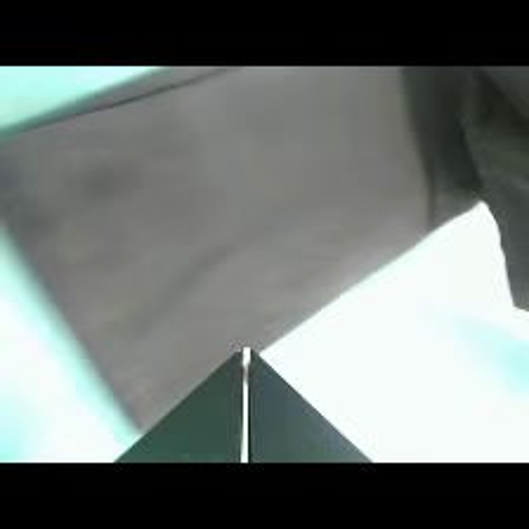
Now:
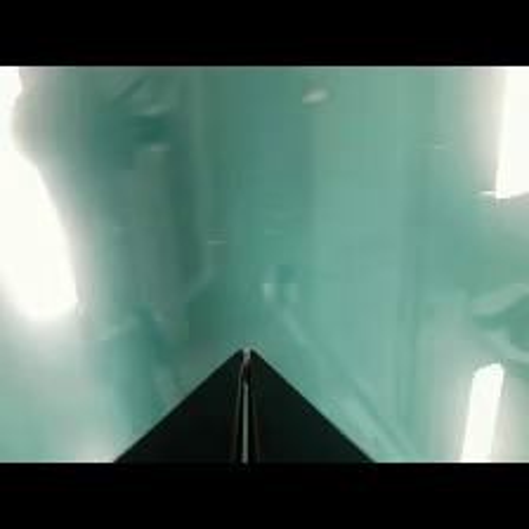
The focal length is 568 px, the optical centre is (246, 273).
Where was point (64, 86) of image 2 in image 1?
out of view
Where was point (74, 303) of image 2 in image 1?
out of view
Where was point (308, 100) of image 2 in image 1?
out of view
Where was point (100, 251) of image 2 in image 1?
out of view
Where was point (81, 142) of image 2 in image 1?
out of view
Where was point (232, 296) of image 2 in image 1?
out of view
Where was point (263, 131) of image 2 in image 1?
out of view
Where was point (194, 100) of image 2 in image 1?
out of view
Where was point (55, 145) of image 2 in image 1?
out of view
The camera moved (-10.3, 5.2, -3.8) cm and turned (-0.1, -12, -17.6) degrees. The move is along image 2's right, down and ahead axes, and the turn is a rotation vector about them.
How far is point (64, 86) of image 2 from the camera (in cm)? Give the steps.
Same point in image 1: out of view, so can't triangulate
Estimated depth: about 26.6 cm
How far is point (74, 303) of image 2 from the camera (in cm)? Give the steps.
Same point in image 1: out of view, so can't triangulate
Estimated depth: about 31.4 cm
